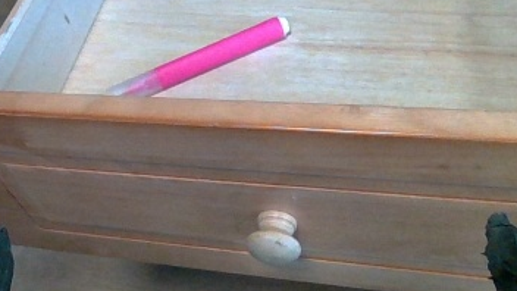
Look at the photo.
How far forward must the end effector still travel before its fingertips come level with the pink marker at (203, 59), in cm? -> The pink marker at (203, 59) is 28.1 cm ahead.
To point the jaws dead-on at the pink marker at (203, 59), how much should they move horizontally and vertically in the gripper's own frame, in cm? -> Move the gripper 0.2 cm left and 9.6 cm down.
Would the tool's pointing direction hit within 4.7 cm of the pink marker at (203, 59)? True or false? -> false
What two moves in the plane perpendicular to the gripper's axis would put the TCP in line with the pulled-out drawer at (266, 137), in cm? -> Move 2.0 cm right and 5.1 cm down.
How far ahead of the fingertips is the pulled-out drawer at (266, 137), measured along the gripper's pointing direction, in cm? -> The pulled-out drawer at (266, 137): 11.3 cm.
